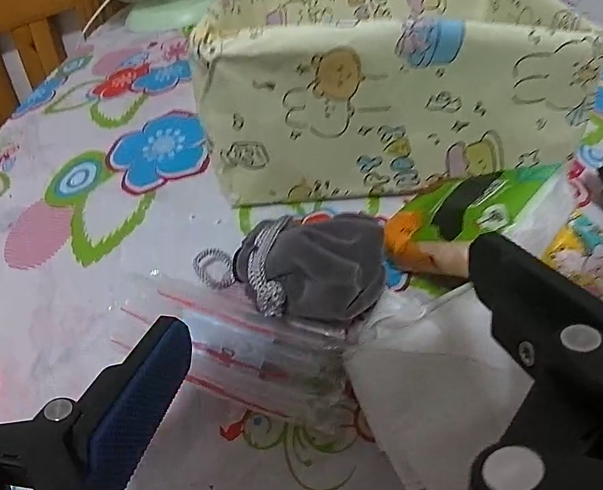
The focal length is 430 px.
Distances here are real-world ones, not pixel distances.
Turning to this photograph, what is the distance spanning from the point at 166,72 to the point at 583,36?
345mm

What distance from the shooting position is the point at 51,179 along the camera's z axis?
0.271 metres

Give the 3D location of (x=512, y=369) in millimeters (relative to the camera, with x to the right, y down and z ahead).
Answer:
(69, 44, 127)

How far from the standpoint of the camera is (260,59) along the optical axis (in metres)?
0.156

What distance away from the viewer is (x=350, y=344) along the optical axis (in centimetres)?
15.1

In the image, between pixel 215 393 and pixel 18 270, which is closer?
pixel 215 393

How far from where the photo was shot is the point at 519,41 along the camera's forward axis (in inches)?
5.80

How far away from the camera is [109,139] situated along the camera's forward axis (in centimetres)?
29.5

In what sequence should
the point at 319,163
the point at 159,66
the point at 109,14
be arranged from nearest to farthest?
the point at 319,163 → the point at 159,66 → the point at 109,14

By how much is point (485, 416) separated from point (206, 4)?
0.521m

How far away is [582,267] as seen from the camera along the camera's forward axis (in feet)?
0.502

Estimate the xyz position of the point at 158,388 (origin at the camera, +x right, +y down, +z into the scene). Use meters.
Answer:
(-0.036, 0.036, 0.097)

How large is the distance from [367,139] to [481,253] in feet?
0.351

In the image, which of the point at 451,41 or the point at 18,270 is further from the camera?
the point at 18,270

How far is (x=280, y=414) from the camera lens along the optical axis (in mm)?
150

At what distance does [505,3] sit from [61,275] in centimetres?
33.0

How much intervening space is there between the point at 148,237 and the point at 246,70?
111mm

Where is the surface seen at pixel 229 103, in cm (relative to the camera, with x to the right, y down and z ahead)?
(-3.2, -5.9, 17.2)

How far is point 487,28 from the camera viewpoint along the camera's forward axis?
0.146 metres

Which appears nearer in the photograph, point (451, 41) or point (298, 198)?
point (451, 41)

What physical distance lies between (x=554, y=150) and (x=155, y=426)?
0.714 ft

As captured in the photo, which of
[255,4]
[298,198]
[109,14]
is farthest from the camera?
[109,14]

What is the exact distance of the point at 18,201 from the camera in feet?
0.851
